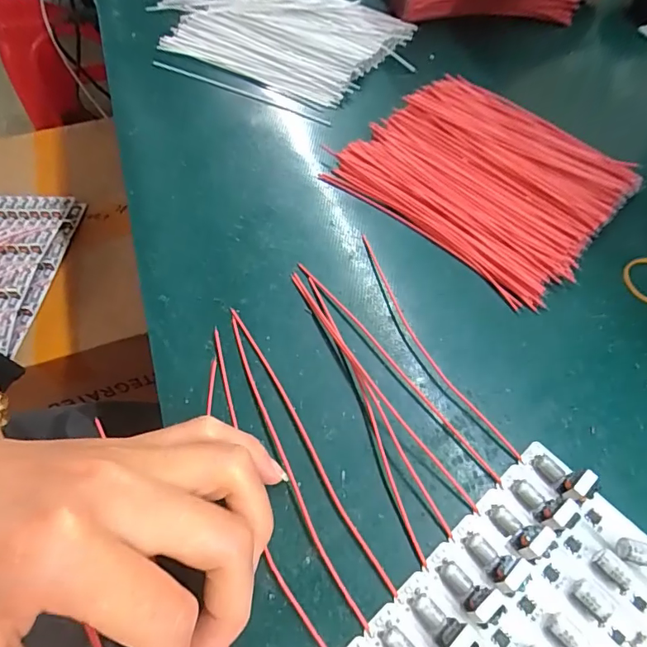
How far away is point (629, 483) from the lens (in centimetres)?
18.8

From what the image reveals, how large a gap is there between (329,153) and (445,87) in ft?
0.337

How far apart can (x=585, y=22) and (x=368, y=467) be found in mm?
465

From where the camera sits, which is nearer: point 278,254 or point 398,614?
point 398,614

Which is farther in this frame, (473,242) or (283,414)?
(473,242)

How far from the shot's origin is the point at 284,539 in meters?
0.177

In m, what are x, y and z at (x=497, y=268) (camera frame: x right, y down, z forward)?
(0.095, -0.029, 0.248)

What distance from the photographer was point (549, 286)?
0.241 m

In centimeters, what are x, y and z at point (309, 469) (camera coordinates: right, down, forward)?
(-0.6, 6.1, 19.2)

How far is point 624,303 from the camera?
0.239 m

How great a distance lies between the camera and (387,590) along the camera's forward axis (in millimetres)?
167

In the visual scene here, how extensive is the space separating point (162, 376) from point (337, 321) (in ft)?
0.283

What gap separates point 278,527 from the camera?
0.179 m

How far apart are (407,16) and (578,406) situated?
34.7cm

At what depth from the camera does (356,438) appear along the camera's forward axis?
199 millimetres

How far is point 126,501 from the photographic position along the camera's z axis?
0.139m

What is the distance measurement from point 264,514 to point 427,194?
0.204 meters

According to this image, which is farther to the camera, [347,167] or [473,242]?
[347,167]

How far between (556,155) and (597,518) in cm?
21.5

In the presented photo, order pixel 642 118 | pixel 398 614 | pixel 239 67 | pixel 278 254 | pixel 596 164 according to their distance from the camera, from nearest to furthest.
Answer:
pixel 398 614, pixel 278 254, pixel 596 164, pixel 239 67, pixel 642 118

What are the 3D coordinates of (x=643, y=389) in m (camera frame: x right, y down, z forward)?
(0.151, 0.031, 0.211)

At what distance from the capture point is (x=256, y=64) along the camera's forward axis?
35.7 cm

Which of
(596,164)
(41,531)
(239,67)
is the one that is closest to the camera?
(41,531)
